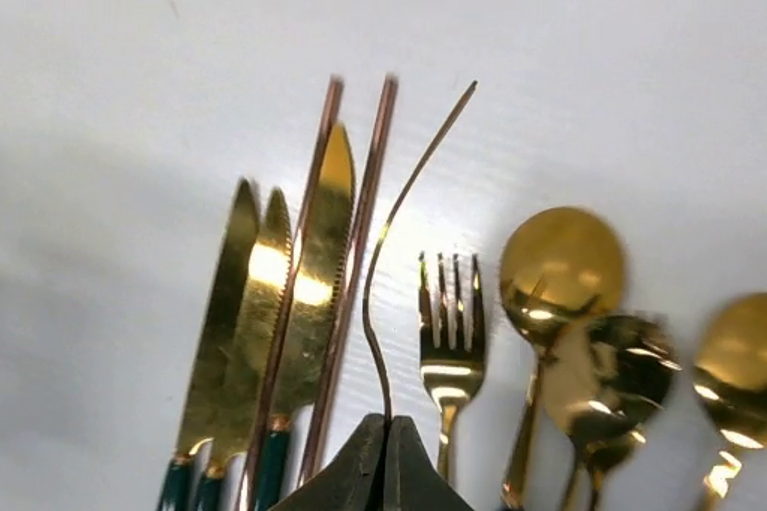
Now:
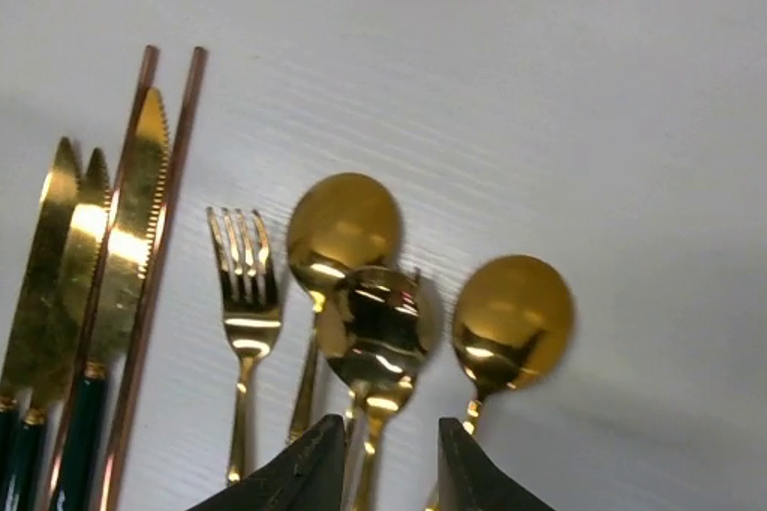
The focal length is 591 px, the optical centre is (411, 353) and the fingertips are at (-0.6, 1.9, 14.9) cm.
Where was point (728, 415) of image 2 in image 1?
out of view
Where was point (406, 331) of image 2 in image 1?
[639, 377]
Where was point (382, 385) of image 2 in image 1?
[608, 436]
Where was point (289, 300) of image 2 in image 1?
[494, 344]
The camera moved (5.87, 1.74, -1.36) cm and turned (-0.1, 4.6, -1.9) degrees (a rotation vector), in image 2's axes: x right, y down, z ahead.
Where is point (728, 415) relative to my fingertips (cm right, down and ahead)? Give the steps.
Same point in image 1: out of view, so can't triangulate
Depth ≈ 19.3 cm
Right of the camera = (x - centre x) · depth / focal length = (728 - 411) · 19.3 / 591 = 10.4 cm
Down from the camera = (y - centre y) · depth / focal length = (415 - 353) · 19.3 / 591 = 2.0 cm
Offset = (right, down, depth) - fingertips = (10.4, 2.0, 19.3) - (-0.6, 1.9, 14.9) = (11.0, 0.1, 4.4) cm
Between the fingers? no
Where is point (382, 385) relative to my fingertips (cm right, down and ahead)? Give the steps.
Same point in image 1: (608, 436)
Lens distortion: small
Without the rotation = (608, 436) rotated by (0.1, -4.6, 1.9) degrees = (554, 439)
Parallax in x = 554 - 382 = 172 px
Pixels from centre = 554 - 411 = 143 px
Depth = (focal length · move right - pixels from centre · move ahead) / parallax = (591 · 5.87 - 143 · (-1.36)) / 172 = (3469.17 - (-194.48)) / 172 = 3663.65 / 172 = 21.3 cm
Right of the camera = (x - centre x) · depth / focal length = (382 - 411) · 21.3 / 591 = -1.0 cm
Down from the camera = (y - centre y) · depth / focal length = (385 - 353) · 21.3 / 591 = 1.2 cm
Offset = (right, down, depth) - fingertips = (-1.0, 1.2, 21.3) - (-0.6, 1.9, 14.9) = (-0.4, -0.7, 6.4) cm
Between the fingers? no
